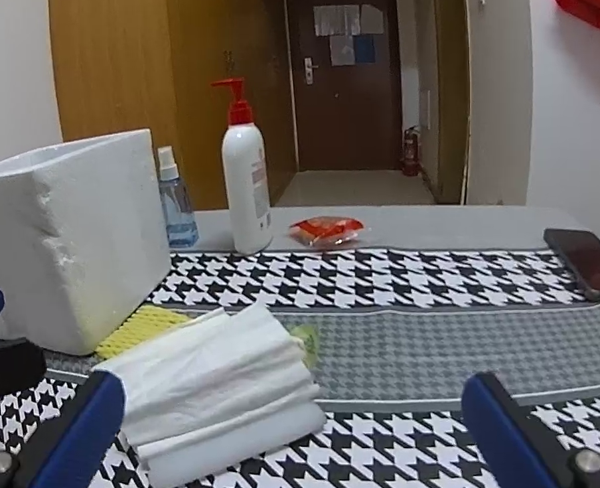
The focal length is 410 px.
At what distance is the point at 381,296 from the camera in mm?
364

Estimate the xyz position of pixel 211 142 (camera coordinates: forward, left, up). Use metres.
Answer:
(1.797, 0.404, 0.467)

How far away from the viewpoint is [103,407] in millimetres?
91

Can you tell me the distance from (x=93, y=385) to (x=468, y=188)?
2.198 m

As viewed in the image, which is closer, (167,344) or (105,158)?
(167,344)

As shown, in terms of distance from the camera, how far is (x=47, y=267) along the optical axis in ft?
0.866

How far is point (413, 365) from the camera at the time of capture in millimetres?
273

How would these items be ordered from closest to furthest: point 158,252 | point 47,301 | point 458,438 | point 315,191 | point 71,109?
point 458,438, point 47,301, point 158,252, point 71,109, point 315,191

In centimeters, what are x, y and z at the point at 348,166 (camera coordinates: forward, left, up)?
(397.2, -47.7, 76.4)

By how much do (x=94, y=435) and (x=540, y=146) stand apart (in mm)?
1447

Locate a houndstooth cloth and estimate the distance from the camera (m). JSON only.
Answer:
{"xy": [391, 470], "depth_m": 0.192}

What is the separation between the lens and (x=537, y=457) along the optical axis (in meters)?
0.066

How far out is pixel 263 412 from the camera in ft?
0.732

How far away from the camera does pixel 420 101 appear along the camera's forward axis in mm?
3516

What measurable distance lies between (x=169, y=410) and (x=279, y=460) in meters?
0.068

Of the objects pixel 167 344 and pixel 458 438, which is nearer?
pixel 458 438

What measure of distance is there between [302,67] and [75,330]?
12.477 ft

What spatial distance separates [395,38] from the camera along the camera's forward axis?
340.6cm
